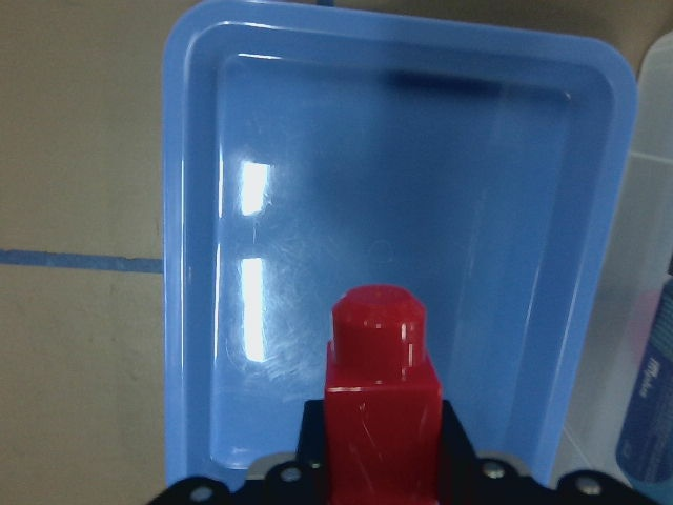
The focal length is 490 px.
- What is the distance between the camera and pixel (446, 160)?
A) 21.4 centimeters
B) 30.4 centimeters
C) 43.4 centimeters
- B
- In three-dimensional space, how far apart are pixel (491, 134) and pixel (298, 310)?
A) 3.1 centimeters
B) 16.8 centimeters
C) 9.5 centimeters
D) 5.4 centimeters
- B
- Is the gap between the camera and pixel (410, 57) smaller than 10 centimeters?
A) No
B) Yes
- A
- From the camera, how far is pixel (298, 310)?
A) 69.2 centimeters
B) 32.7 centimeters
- B
